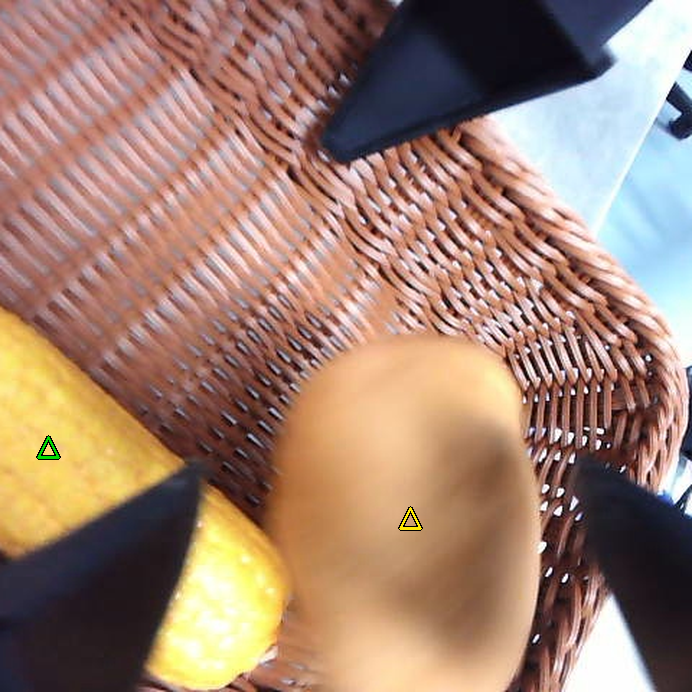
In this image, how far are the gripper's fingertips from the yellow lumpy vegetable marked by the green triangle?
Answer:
The gap is 9.9 cm.
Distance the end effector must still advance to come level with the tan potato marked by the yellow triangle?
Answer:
2.9 cm along the approach axis.
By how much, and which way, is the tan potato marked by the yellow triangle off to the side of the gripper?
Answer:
Something like 0.5 cm right.
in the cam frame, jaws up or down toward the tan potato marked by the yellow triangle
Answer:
Go down.
